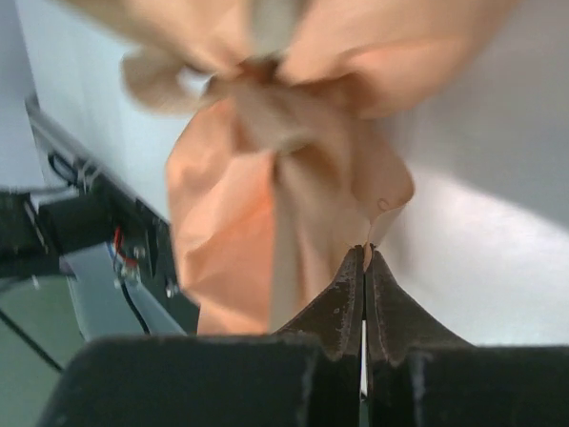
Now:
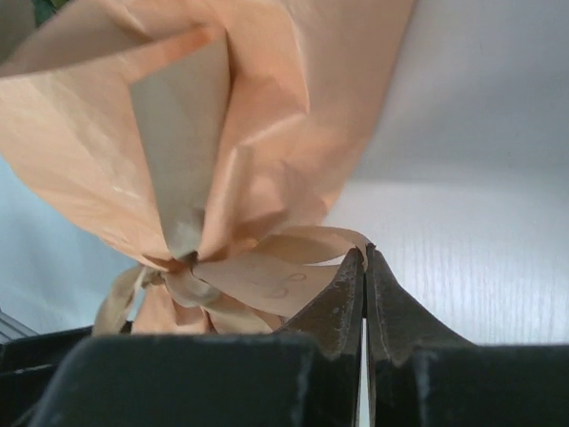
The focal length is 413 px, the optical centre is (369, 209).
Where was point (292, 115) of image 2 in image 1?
out of view
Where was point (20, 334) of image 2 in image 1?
[63, 143]
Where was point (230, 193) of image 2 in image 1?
out of view
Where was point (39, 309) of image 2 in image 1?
[80, 115]
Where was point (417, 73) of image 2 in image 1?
out of view
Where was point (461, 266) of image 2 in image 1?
out of view
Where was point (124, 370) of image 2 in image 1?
on the gripper
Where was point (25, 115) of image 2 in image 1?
out of view
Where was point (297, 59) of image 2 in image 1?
out of view
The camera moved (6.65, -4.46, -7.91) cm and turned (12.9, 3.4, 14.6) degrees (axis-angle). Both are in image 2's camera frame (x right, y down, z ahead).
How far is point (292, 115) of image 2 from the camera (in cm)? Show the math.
Same point in image 1: out of view, so can't triangulate
Depth ≈ 14.8 cm
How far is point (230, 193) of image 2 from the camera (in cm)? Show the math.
Same point in image 1: out of view, so can't triangulate
Depth ≈ 16.6 cm
